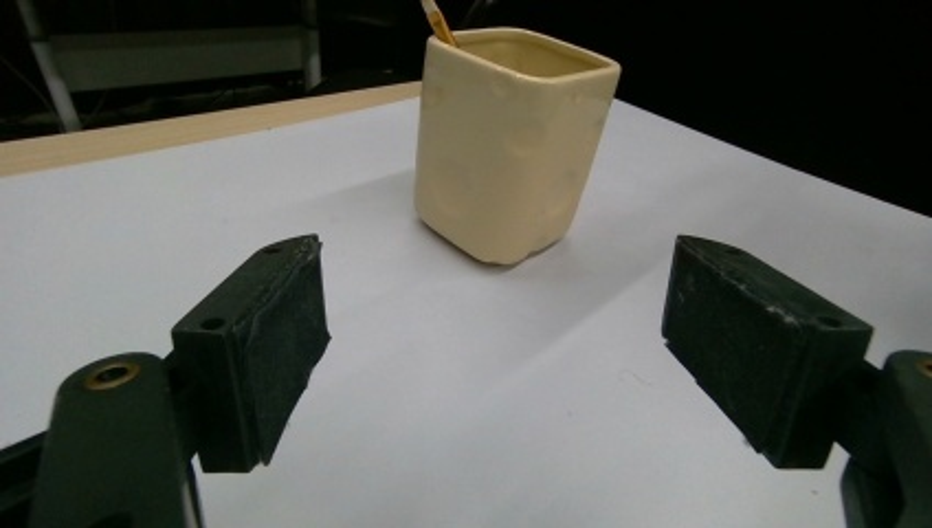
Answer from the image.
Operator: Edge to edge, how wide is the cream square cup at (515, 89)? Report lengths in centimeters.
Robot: 9.6 cm.
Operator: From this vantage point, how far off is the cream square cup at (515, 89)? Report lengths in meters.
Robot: 0.212 m.
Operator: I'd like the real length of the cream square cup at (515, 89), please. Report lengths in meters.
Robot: 0.136 m.
